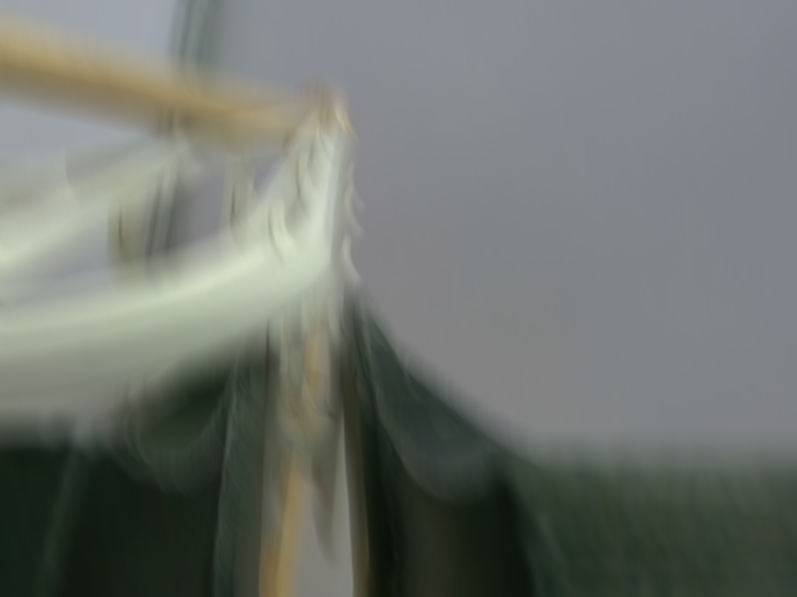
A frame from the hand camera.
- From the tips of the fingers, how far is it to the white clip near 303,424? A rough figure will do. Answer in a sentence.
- I'd put it at 25 mm.
